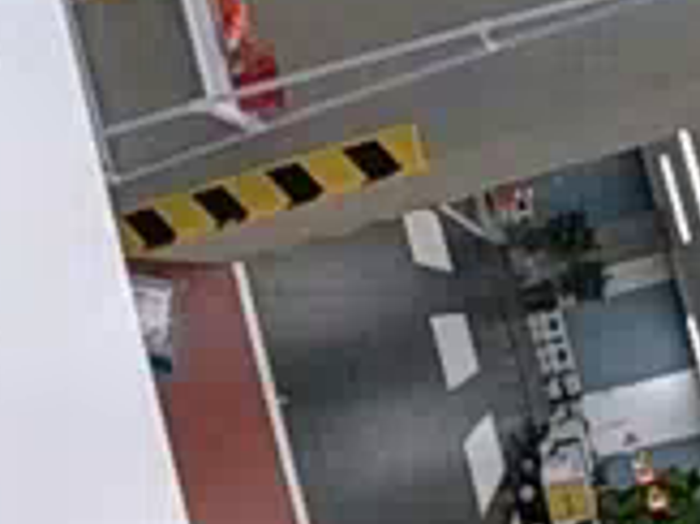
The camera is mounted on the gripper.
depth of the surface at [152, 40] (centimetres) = 224.4
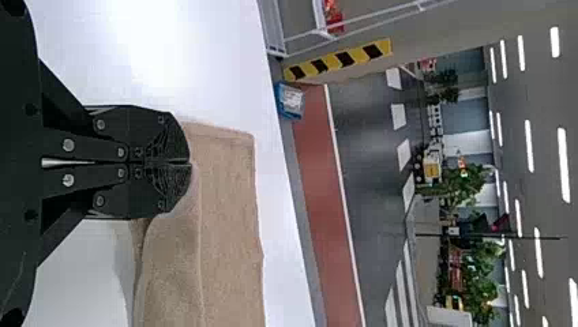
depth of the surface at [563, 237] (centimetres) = 535.0
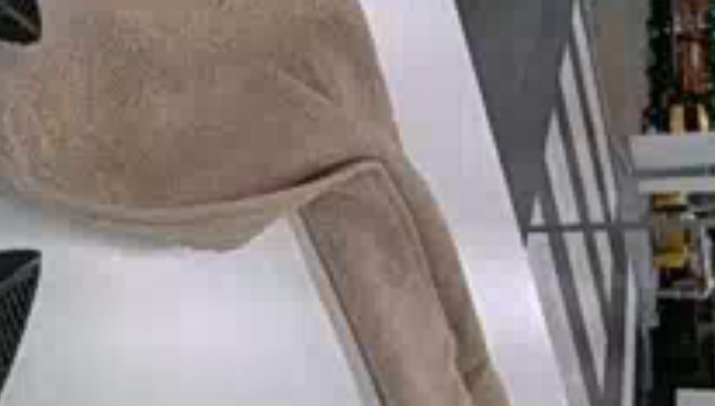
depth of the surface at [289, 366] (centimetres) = 37.3
